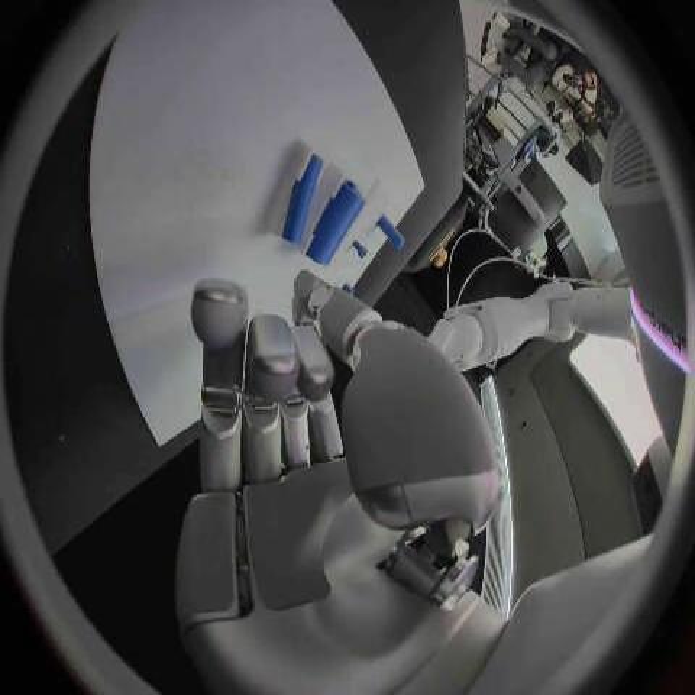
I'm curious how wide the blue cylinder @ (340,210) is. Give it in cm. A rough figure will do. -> 2 cm
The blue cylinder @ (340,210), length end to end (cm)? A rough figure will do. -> 6 cm
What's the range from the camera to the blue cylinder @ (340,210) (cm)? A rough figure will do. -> 14 cm
